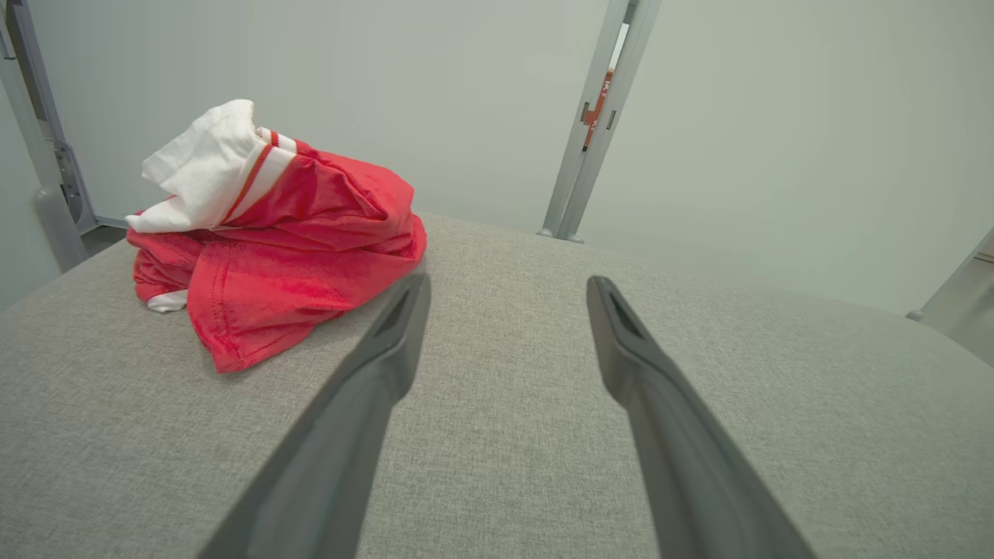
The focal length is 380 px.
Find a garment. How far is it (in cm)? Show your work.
Location: (281, 237)
Edges: (190, 126), (330, 318)
Span in pixels = √((330 - 190)² + (318 - 126)²) = 238 px
True span ≈ 14.8 cm
Depth = focal length × true span / span in pixels = 380 × 14.8 / 238 = 23.6 cm
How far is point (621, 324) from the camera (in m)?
0.088
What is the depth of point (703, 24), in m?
0.611
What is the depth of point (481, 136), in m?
0.706
